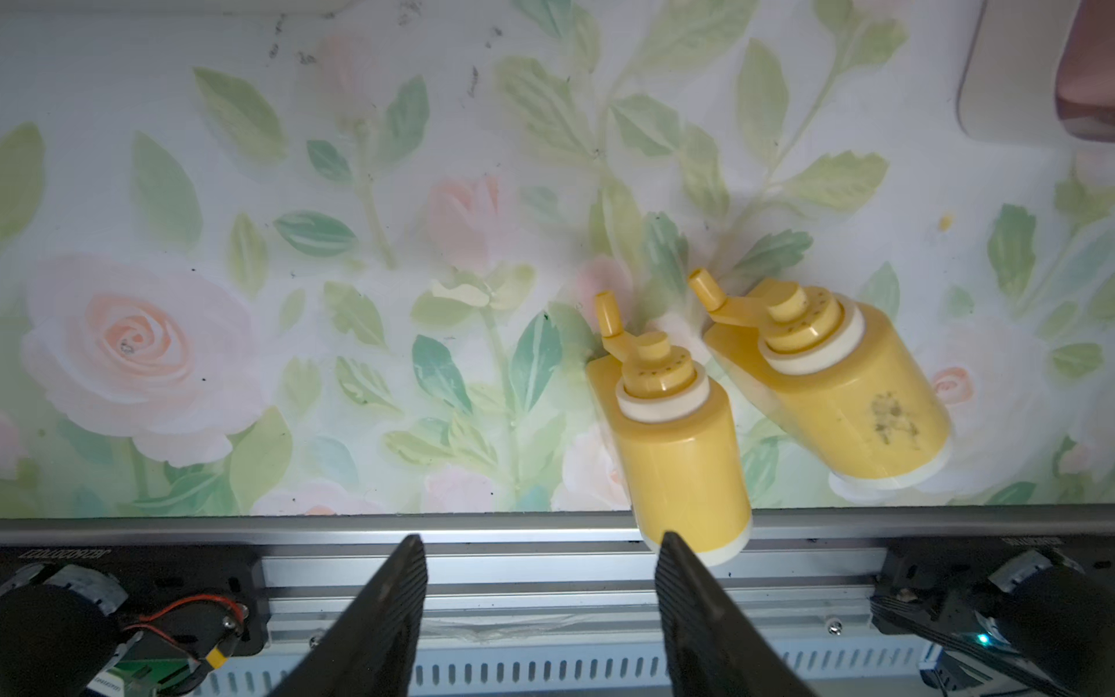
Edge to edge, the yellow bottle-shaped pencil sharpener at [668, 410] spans 0.044 m.
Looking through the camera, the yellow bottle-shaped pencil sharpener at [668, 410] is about 0.141 m away.
